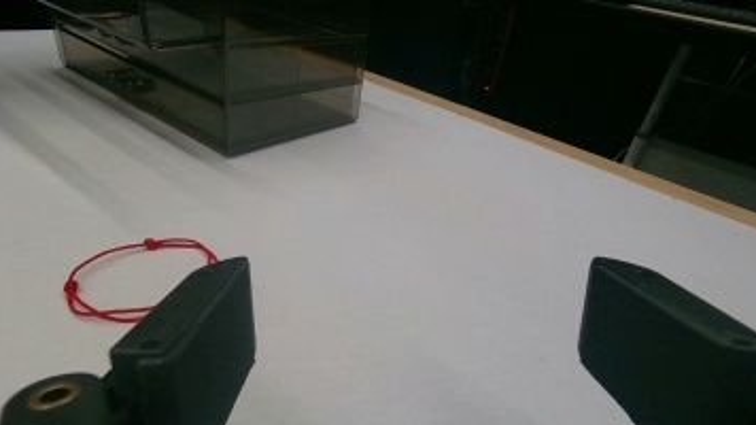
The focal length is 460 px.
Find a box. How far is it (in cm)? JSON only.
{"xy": [241, 69], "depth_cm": 28.1}
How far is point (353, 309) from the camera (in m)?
0.200
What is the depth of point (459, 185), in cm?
32.1
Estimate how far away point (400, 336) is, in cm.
19.0
